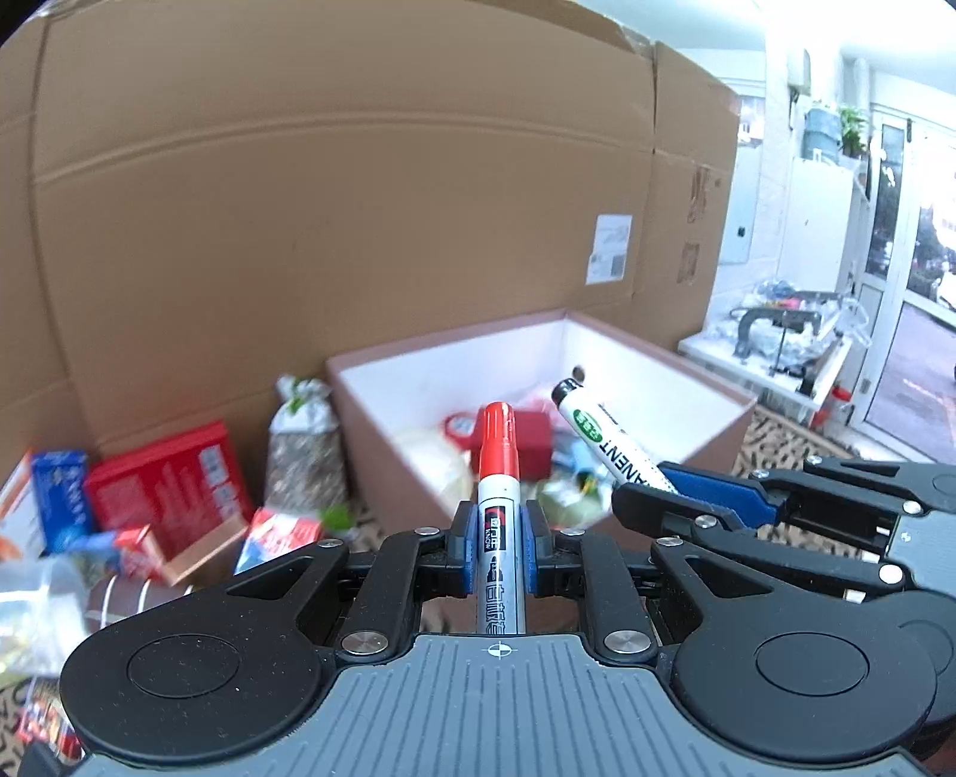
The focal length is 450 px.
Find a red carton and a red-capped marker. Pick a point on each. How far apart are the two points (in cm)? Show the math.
Red carton: at (180, 484), depth ≈ 28.6 cm
Red-capped marker: at (499, 489), depth ≈ 15.2 cm
Difference across the image ≈ 25.4 cm
Depth difference = 28.6 - 15.2 = 13.4 cm
Distance = sqrt(difference across the image^2 + depth difference^2) = sqrt(25.4^2 + 13.4^2) = 28.7 cm
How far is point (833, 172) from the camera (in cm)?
87.5
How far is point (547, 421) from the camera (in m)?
0.415
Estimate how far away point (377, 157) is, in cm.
31.7
